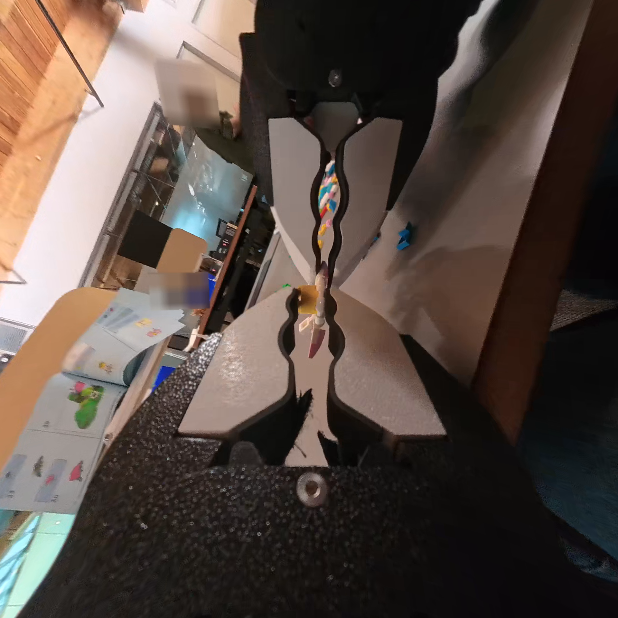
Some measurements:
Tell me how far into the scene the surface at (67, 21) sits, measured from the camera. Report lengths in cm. ~303.0 cm.
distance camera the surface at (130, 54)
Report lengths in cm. ~333.9 cm.
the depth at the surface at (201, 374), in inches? ~3.1 in.
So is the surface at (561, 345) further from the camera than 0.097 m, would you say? Yes.
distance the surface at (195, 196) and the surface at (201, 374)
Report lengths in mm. ~4359 mm.
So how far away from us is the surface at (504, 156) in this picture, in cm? ~11.3 cm.
